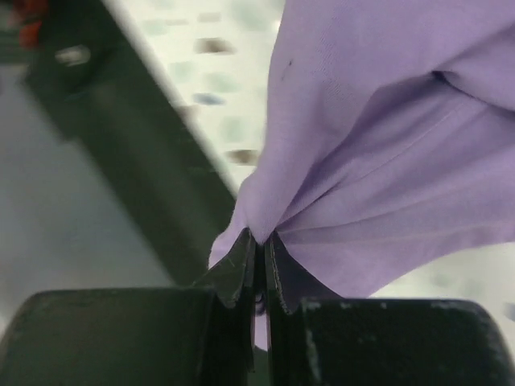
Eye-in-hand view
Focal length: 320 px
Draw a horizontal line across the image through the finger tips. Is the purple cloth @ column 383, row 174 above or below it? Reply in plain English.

The purple cloth @ column 383, row 174 appears above the finger tips in the image.

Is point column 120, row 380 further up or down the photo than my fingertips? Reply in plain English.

Point column 120, row 380 is further down in the photo.

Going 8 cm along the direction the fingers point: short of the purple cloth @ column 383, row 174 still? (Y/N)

N.

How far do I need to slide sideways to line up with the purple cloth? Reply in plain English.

Best guess: 6.7 cm to the right.

